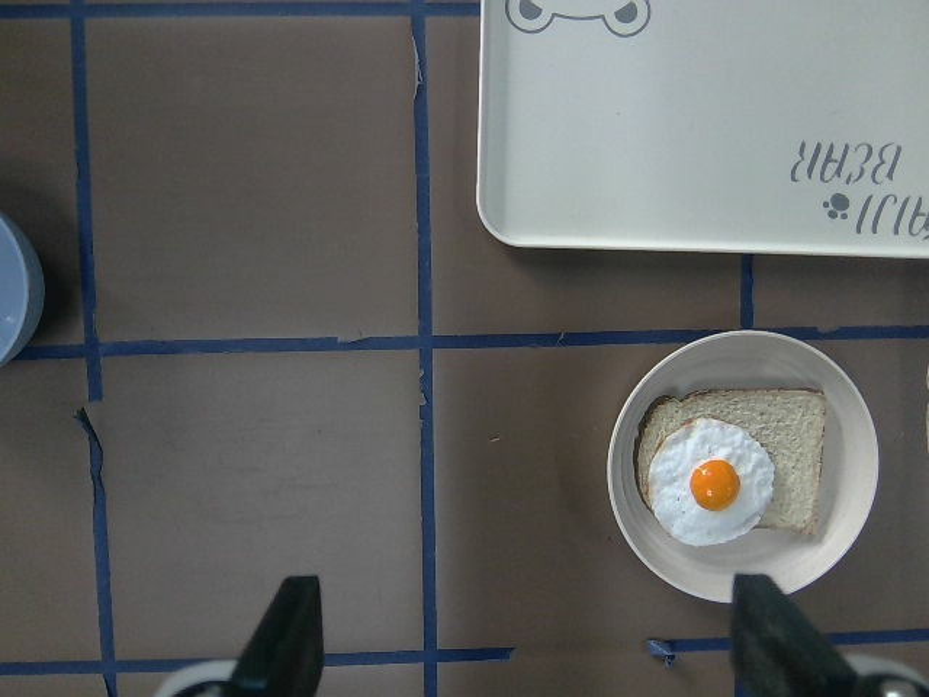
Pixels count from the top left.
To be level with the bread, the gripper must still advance 33.3 cm.
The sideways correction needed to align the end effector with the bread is 21.7 cm right.
